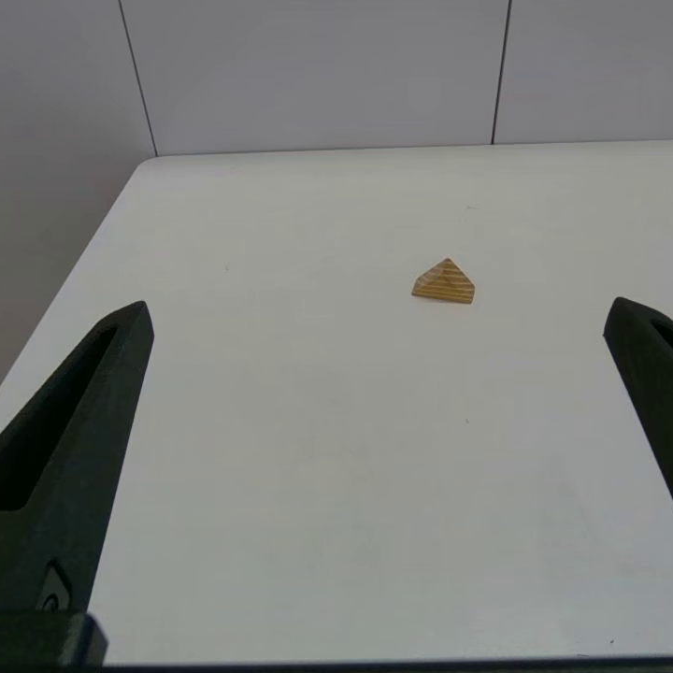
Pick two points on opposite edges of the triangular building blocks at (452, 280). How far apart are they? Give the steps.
Real size ≈ 4.3 cm
Edge pixels: (419, 276), (473, 283)
Size in the image = √((473 − 419)² + (283 − 276)²) = 54 px
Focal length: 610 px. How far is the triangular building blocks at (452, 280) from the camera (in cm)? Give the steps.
Distance from the camera = focal length × real size / size in the image = 610 × 4.3 / 54 = 48.6 cm
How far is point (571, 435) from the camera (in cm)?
37.1
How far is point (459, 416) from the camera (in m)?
0.387
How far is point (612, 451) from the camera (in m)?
0.360
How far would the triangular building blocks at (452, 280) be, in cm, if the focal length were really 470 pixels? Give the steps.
Distance from the camera = focal length × real size / size in the image = 470 × 4.3 / 54 = 37.4 cm
